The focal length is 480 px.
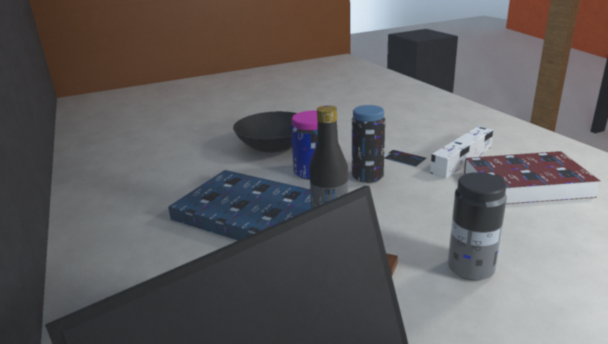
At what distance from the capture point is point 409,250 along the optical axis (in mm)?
773

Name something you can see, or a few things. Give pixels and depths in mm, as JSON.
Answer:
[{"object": "jar", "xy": [368, 143], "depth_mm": 940}, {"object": "card", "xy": [404, 158], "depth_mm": 1082}, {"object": "book", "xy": [239, 204], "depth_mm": 874}]

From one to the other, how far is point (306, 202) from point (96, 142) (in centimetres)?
68.5

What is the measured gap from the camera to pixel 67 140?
128.6cm

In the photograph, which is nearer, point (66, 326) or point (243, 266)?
point (66, 326)

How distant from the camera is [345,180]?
0.742m

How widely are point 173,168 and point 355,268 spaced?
0.676 m

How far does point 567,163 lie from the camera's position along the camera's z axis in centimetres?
94.3

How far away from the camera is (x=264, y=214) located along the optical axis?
838 millimetres

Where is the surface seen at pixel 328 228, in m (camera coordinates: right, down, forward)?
(0.026, 0.059, 0.510)

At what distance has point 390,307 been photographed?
558 mm

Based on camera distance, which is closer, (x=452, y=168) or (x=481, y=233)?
(x=481, y=233)

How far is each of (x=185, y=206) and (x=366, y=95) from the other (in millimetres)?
809

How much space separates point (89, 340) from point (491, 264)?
1.742 feet

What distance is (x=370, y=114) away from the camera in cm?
91.9

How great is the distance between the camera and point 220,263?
442mm

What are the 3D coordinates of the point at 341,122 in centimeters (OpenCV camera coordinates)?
(10.2, -13.5, 130.8)

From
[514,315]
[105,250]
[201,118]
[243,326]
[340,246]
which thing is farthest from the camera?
[201,118]
